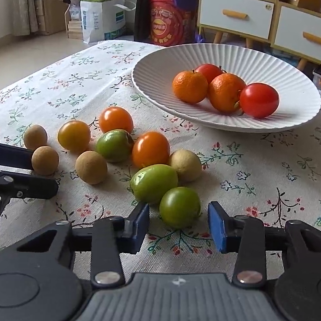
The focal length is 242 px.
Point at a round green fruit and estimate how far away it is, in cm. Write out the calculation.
Pixel: (180, 206)
Edge pixels: (178, 186), (181, 229)
Size in the image = √((181 − 178)² + (229 − 186)²) = 43 px
Physical size ≈ 2.8 cm
Distance = focal length × physical size / size in the image = 242 × 2.8 / 43 = 15.8 cm
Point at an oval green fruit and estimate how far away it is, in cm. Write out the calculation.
Pixel: (153, 183)
Edge pixels: (136, 199), (170, 166)
Size in the image = √((170 − 136)² + (199 − 166)²) = 47 px
Physical size ≈ 3.3 cm
Distance = focal length × physical size / size in the image = 242 × 3.3 / 47 = 17.0 cm
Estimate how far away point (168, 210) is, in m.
0.148
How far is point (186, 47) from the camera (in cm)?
31.5
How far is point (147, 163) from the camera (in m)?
0.181
